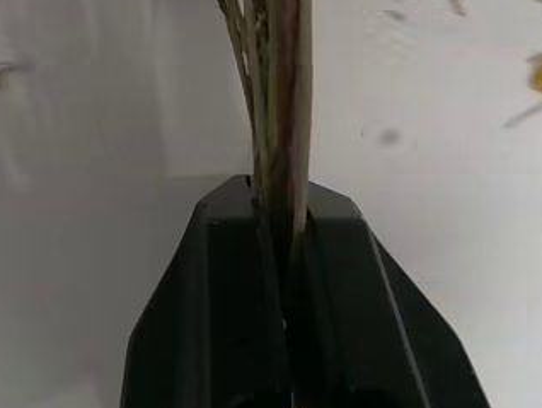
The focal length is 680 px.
Camera distance of the point at (79, 173)?
approximately 111 millimeters
Find out if the point at (201, 115) is farther than 73 millimeters from the camera
True or false?
true
Estimate the camera's range to the point at (142, 128).
approximately 113 millimeters
Depth estimate for the point at (329, 337), please.
approximately 69 millimeters
